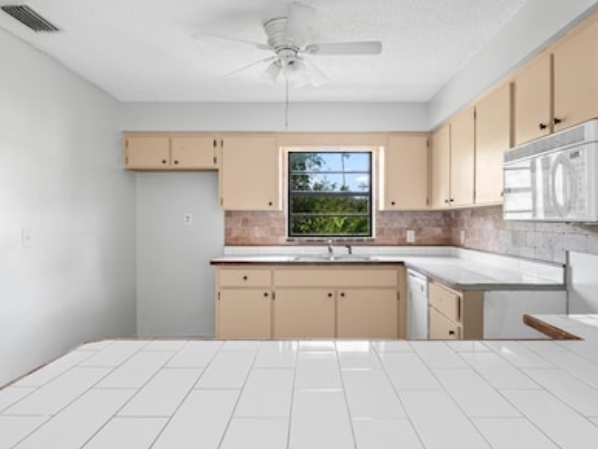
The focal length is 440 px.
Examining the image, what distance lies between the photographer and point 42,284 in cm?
296

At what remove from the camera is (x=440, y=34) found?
8.88 ft

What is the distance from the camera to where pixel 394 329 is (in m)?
3.85

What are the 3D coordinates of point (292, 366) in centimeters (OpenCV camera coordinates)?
(-2, 38, 118)

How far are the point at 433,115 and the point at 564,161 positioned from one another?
2313 mm

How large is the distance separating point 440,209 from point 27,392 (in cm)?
394

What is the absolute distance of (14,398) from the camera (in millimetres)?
966

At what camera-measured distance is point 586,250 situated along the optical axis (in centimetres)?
240

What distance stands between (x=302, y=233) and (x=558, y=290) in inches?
98.6

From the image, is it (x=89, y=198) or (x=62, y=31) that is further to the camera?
(x=89, y=198)

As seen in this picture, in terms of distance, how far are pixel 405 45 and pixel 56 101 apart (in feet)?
7.97

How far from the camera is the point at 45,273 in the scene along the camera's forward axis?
2.99 metres

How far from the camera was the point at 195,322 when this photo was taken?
179 inches

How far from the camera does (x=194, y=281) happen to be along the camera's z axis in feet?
14.9

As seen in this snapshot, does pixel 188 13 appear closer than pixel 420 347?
No

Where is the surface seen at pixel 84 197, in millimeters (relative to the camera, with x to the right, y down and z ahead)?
(-1718, -215, 3540)

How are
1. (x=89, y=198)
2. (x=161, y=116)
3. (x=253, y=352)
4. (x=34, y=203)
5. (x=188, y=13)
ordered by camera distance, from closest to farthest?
(x=253, y=352) → (x=188, y=13) → (x=34, y=203) → (x=89, y=198) → (x=161, y=116)

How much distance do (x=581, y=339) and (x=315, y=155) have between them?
341cm

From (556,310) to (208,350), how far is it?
208cm

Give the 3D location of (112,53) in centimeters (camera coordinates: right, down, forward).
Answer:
(-126, -116, 300)

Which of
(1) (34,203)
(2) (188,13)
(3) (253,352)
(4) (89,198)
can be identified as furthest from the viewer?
(4) (89,198)

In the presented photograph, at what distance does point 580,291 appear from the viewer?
242cm

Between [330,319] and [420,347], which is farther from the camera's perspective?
[330,319]
